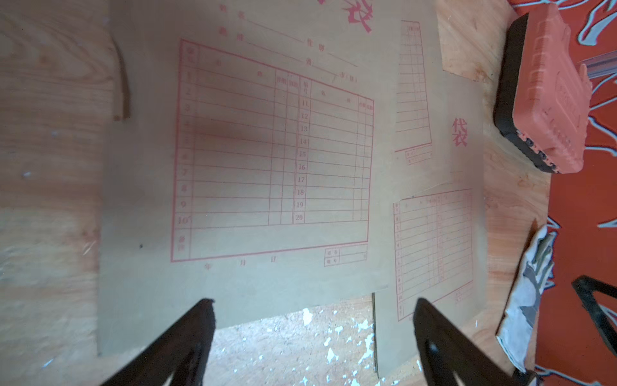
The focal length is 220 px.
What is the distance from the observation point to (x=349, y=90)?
21.3 centimetres

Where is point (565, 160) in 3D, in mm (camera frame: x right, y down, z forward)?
(471, -46, 402)

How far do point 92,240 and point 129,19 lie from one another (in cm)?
12.7

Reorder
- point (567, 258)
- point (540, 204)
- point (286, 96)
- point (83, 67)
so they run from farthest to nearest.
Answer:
1. point (567, 258)
2. point (540, 204)
3. point (286, 96)
4. point (83, 67)

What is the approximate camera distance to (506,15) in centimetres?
37.6

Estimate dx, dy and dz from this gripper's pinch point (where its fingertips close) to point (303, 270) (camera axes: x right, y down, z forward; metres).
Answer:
(-0.008, 0.021, 0.102)

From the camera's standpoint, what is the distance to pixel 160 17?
0.140 metres

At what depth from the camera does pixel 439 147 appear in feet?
0.935

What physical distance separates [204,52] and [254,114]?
0.050m

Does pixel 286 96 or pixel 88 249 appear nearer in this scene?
pixel 88 249

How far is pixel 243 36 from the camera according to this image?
0.166m

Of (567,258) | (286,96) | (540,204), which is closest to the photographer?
(286,96)

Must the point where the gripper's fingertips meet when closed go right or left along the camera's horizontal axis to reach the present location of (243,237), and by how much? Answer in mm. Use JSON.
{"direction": "left", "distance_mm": 54}

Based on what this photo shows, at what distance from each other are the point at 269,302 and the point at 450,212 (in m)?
0.266

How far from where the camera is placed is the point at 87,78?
12.5 centimetres

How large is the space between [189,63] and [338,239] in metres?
0.182

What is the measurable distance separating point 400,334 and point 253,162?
255 mm

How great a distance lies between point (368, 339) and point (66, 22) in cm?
33.7

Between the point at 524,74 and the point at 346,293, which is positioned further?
the point at 524,74

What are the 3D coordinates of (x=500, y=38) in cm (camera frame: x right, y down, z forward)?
(32.0, -23.6, 36.6)

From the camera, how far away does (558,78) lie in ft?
1.137

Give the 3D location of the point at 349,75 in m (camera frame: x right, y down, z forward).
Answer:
(0.037, -0.102, 0.212)

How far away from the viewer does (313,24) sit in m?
0.193

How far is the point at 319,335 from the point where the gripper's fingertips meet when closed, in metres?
0.141

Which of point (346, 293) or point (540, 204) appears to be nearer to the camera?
point (346, 293)

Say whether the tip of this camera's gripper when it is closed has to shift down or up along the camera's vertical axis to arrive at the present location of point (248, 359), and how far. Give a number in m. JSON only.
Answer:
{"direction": "down", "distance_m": 0.081}

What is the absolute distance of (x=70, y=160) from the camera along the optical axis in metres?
0.122
